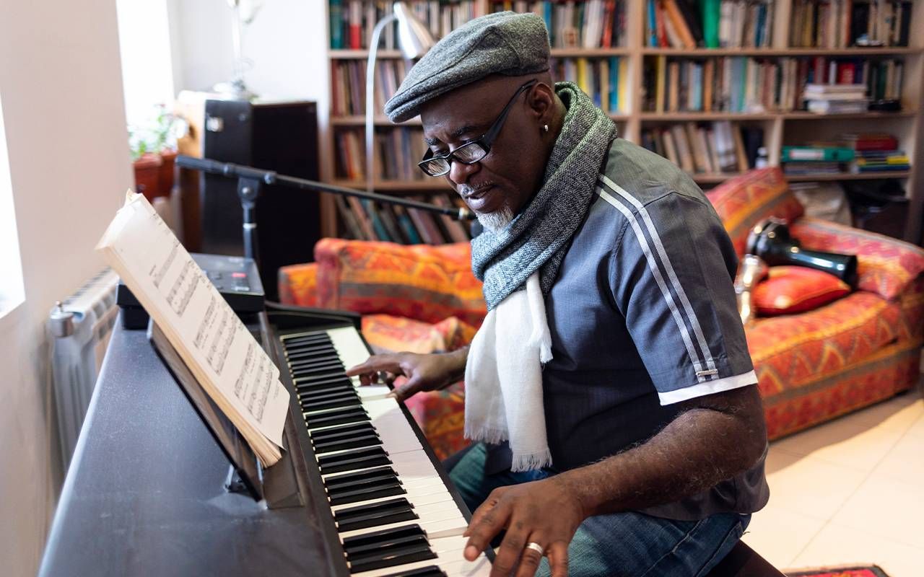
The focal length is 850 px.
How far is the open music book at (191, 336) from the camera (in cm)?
105.6
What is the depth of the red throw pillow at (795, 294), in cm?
337.1
